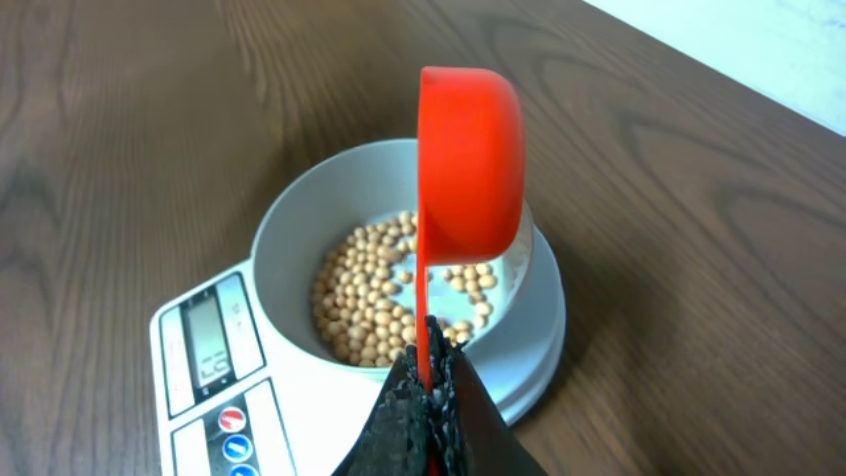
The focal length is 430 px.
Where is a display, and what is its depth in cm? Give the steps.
Position in the image: (209, 355)
Edge pixels: (190, 345), (223, 339)
Size in the image = sqrt((223 - 190)**2 + (345 - 339)**2) = 34 px
True size ~ 1.9 cm
Depth = focal length * true size / size in the image = 430 * 1.9 / 34 = 24.0 cm
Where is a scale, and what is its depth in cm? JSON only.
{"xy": [262, 411], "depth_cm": 20.6}
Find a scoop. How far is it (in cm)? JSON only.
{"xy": [471, 146], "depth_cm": 10.1}
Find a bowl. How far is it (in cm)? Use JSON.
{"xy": [357, 189], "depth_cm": 22.6}
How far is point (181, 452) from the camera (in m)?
0.20
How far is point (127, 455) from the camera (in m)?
0.22
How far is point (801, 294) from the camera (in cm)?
23.1
